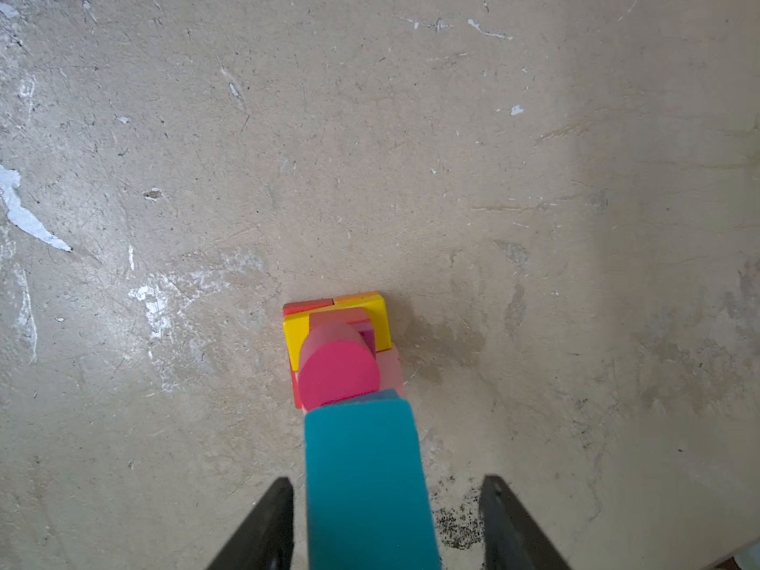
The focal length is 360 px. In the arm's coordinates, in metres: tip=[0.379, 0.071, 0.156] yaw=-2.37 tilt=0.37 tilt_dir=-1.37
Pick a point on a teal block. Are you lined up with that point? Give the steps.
Teal block: pixel (374, 560)
Going straight down, the gripper lands at: (381, 500)
Error right in the image ≈ -0.004 m
Error up in the image ≈ -0.004 m
Image right, in the arm's axes = (cos(yaw), sin(yaw)) = (cos(-2.37), sin(-2.37)) = (-0.717, -0.697)
Image up, in the arm's axes = (-sin(yaw), cos(yaw)) = (0.697, -0.717)
Move = error right × image right + error up × image up = -0.004 × (-0.717, -0.697) + (-0.004) × (0.697, -0.717) = (0.000, 0.006) m
New position = tip + move = (0.379, 0.071) + (0.000, 0.006) = (0.379, 0.077) m
Length of the move = √(0.000² + 0.006²) = 0.006 m
Lined up (within 0.02 m)? 0.006 < 0.02, so yes
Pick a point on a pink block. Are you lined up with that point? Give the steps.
Pink block: pixel (339, 370)
Going straight down, the gripper lands at: (381, 500)
Error right in the image ≈ -0.007 m
Error up in the image ≈ 0.019 m
Image right, in the arm's axes = (cos(yaw), sin(yaw)) = (cos(-2.37), sin(-2.37)) = (-0.717, -0.697)
Image up, in the arm's axes = (-sin(yaw), cos(yaw)) = (0.697, -0.717)
Move = error right × image right + error up × image up = -0.007 × (-0.717, -0.697) + 0.019 × (0.697, -0.717) = (0.018, -0.009) m
New position = tip + move = (0.379, 0.071) + (0.018, -0.009) = (0.397, 0.062) m
Length of the move = √(0.018² + (-0.009)²) = 0.02012 m
Lined up (within 0.02 m)? 0.02012 ≥ 0.02, so no
